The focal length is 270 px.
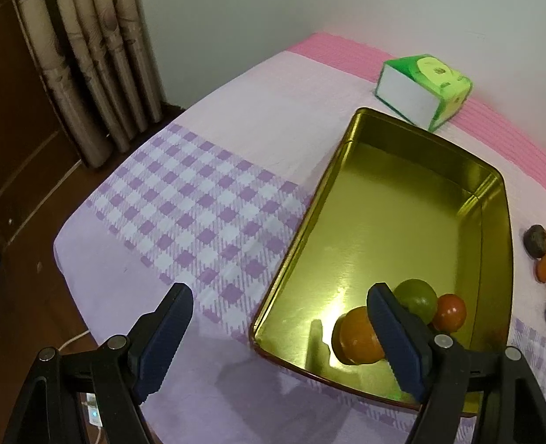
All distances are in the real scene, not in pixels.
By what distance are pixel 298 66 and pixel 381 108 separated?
0.147m

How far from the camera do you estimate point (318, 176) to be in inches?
9.92

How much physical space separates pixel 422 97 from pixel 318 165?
0.169 meters

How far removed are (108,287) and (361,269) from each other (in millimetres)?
209

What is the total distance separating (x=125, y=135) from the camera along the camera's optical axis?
922 mm

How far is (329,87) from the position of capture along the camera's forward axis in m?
0.337

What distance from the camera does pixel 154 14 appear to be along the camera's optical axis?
63.5cm

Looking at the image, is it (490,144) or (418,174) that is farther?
(490,144)

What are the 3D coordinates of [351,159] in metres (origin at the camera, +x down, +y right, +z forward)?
(-0.063, 0.080, 0.262)

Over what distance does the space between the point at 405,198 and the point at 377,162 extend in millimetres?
50

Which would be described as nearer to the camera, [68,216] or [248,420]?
[248,420]

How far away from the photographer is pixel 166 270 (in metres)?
0.203

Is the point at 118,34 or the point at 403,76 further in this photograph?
the point at 118,34

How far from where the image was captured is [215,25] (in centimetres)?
57.9

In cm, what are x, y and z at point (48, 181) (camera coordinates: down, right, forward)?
(-16.0, -95.1, 84.2)

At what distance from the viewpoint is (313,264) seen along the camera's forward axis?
20.6cm

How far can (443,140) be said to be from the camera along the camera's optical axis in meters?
0.222

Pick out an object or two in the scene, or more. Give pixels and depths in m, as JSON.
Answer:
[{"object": "orange fruit", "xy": [359, 338], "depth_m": 0.150}, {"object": "red tomato", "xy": [451, 312], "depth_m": 0.157}, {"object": "green tissue box", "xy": [425, 90], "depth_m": 0.260}, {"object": "green tomato", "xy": [416, 300], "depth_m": 0.160}, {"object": "gold metal tray", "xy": [409, 162], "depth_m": 0.261}, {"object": "purple checked cloth", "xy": [194, 206], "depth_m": 0.234}]
